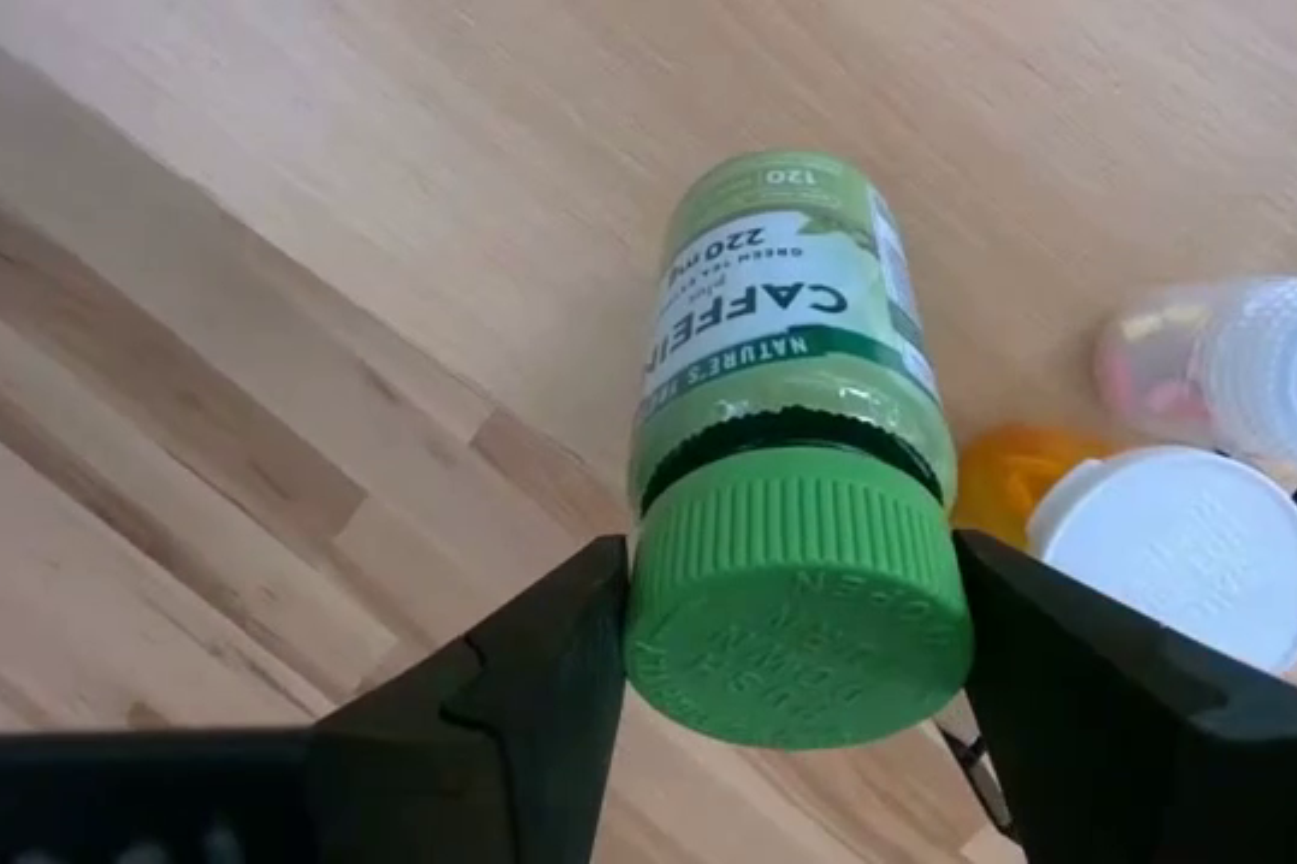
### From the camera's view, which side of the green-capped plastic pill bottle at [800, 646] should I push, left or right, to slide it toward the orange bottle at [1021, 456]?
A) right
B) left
B) left

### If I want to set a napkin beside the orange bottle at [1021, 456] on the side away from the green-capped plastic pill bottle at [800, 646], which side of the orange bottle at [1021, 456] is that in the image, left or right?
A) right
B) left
A) right

